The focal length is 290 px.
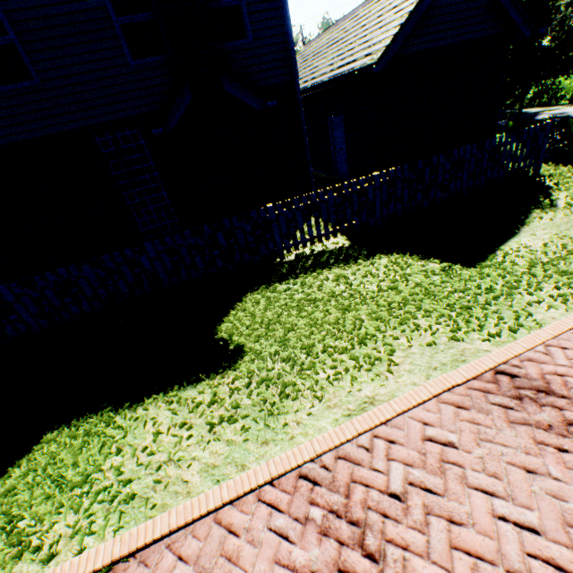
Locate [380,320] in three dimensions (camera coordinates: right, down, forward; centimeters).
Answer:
(148, 54, 448)

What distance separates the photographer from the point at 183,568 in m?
2.41

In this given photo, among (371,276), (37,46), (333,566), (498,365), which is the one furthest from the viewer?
(37,46)

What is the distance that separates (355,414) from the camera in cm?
333

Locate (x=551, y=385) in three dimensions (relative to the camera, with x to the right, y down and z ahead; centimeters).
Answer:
(299, 111, 323)

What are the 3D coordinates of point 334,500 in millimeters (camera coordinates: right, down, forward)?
(440, 1961, 2631)

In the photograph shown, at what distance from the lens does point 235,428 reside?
11.2 feet

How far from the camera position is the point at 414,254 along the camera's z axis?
640cm

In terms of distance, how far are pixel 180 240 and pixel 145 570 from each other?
498 cm

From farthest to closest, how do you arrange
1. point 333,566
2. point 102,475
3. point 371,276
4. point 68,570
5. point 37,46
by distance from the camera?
point 37,46 → point 371,276 → point 102,475 → point 68,570 → point 333,566

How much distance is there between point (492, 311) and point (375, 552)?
3.71m

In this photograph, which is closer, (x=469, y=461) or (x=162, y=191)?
(x=469, y=461)

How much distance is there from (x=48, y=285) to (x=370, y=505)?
21.2 feet

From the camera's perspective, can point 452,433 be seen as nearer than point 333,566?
No

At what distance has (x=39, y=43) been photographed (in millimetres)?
6164

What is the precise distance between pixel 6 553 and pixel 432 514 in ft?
13.0

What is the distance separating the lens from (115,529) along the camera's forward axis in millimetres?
2758

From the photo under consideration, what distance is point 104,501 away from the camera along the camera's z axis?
2.98 meters

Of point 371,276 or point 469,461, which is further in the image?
point 371,276

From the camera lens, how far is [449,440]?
9.55 feet

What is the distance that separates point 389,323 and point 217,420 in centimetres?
282

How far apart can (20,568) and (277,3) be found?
10.8 m

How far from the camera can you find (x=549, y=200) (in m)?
7.35
